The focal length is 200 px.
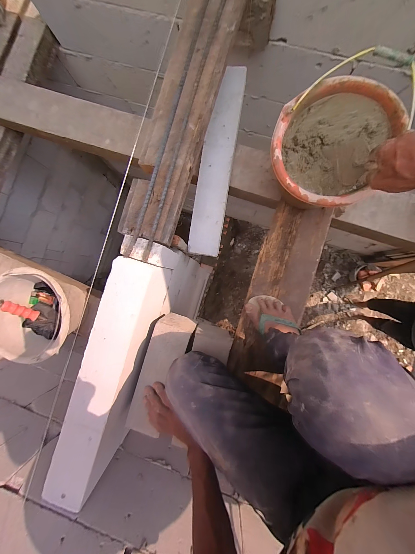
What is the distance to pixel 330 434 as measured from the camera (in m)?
0.17

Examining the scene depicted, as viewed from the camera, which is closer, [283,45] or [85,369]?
[85,369]

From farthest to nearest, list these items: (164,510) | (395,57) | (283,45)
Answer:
1. (283,45)
2. (164,510)
3. (395,57)

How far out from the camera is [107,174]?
203.6 cm

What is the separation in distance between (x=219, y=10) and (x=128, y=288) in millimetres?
678

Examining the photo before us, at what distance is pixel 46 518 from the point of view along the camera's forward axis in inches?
17.26

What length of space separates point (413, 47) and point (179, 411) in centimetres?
109.1

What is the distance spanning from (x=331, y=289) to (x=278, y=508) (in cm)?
229.2

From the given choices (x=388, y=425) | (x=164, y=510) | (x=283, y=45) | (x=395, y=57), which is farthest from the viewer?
(x=283, y=45)

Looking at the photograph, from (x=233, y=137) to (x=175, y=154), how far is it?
0.27m

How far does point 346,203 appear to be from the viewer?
44.5cm

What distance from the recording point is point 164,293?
0.62m

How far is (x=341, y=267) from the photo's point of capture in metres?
2.21

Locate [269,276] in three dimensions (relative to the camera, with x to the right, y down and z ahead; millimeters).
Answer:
(197, -1, 638)

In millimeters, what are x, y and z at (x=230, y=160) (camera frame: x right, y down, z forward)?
(71, -359, 624)

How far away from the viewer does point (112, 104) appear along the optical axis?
3.778 feet

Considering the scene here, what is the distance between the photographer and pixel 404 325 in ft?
5.27

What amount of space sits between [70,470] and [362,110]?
3.456ft

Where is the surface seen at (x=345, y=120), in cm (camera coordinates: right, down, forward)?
(31.4, -35.7, 46.1)

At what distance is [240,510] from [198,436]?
1.434ft

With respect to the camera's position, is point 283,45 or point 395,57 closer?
point 395,57

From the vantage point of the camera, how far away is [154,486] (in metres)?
0.57

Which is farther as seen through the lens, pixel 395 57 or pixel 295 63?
pixel 295 63
